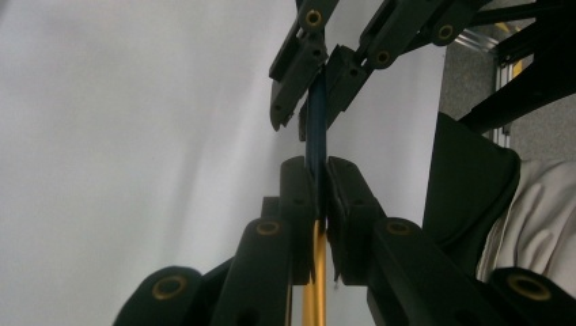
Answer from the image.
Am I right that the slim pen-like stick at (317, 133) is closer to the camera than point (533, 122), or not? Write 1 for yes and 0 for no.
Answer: 1
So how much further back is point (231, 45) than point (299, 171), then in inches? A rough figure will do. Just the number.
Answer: 4
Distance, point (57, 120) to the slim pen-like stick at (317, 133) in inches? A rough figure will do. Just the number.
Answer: 6
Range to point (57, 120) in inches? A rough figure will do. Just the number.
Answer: 6
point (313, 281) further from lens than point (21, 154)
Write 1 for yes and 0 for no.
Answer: 0
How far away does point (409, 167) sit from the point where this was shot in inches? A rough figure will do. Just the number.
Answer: 8
